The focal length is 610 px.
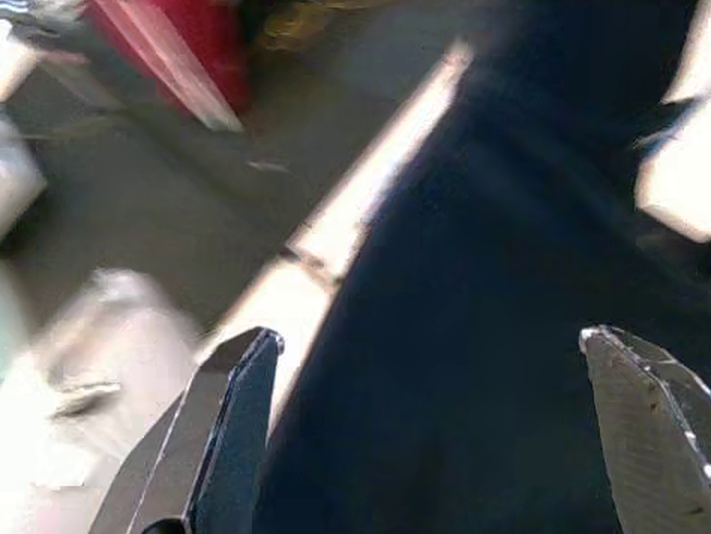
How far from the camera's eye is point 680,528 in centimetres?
7.6

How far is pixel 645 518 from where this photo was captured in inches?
3.38

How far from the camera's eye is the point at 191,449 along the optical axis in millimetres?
77

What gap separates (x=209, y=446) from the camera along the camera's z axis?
0.077m

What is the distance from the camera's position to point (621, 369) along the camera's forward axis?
3.74 inches

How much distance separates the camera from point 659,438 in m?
0.081

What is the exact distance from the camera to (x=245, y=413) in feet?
0.296

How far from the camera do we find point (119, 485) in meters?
0.074

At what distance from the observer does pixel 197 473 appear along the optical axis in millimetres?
73
